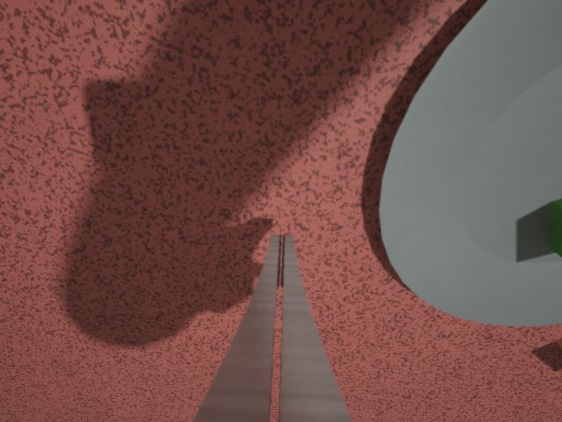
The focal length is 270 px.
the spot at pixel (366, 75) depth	116 millimetres
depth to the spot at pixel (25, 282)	189 millimetres
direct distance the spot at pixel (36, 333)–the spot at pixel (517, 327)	372 millimetres
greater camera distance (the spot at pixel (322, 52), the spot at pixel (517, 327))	the spot at pixel (517, 327)
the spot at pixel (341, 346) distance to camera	213 millimetres
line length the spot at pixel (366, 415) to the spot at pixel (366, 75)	307 millimetres
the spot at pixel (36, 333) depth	218 millimetres
